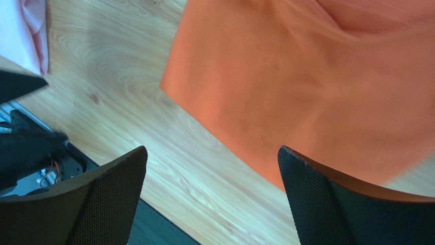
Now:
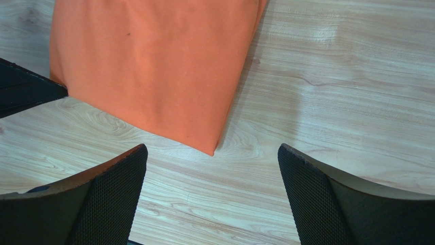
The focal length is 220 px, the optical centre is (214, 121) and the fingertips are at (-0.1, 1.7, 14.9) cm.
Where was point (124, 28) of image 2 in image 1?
[274, 59]
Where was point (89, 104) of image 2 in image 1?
[195, 119]
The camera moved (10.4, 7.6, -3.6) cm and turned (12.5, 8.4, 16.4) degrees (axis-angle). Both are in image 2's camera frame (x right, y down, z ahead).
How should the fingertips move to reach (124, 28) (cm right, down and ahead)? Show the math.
Same point in image 1: (274, 59)
Lens distortion: small
Corrected for the turn = (274, 59) rotated by (-12.5, -8.4, -16.4) degrees = (227, 100)
Disparity in x = 227 - 124 = 103 px
Pixels from centre = 227 - 214 = 13 px
Depth = (focal length × move right - pixels from centre × move ahead) / disparity = (220 × 10.4 - 13 × (-3.6)) / 103 = (2288 - (-46.8)) / 103 = 2334.8 / 103 = 22.7 cm
Right of the camera ≈ -9.4 cm
Down from the camera ≈ -9.8 cm
Offset = (right, down, depth) - fingertips = (-9.4, -9.8, 22.7) - (-0.1, 1.7, 14.9) = (-9.3, -11.5, 7.8) cm
Would closing now pinch that exact spot? no
